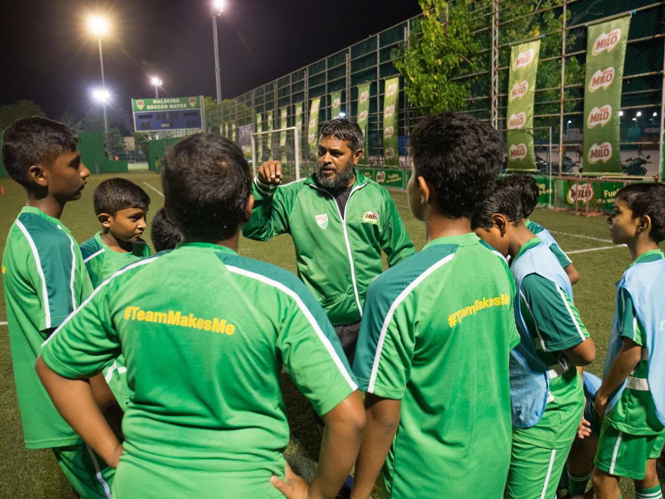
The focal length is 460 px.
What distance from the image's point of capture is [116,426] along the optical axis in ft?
5.41

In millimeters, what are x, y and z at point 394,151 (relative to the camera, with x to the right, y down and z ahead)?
(2838, -4471, 21201)

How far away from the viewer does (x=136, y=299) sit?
118 cm

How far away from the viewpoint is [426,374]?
4.65 feet

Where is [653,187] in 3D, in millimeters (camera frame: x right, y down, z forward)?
(1635, -317, 2337)

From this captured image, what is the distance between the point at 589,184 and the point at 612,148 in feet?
3.73

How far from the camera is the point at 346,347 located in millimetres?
3157

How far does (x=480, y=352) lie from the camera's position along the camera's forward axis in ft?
4.77

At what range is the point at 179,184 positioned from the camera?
4.05ft

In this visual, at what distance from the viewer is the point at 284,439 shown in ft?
4.09

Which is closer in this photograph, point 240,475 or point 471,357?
point 240,475

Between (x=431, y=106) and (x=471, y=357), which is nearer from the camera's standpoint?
(x=471, y=357)

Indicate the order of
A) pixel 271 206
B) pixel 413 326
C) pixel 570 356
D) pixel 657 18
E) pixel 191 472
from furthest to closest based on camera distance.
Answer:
1. pixel 657 18
2. pixel 271 206
3. pixel 570 356
4. pixel 413 326
5. pixel 191 472

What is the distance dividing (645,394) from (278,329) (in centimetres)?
184

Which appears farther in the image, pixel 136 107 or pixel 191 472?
pixel 136 107

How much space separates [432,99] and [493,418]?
18.8 metres

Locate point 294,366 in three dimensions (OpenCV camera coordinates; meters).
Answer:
(-0.10, 0.30, 1.19)

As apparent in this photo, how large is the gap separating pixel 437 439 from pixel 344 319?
1707mm

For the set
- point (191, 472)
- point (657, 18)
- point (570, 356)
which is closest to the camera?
point (191, 472)

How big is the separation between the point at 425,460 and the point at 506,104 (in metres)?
18.1

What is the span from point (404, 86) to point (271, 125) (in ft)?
60.1

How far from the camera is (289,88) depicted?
115ft

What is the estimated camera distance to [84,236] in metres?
11.6
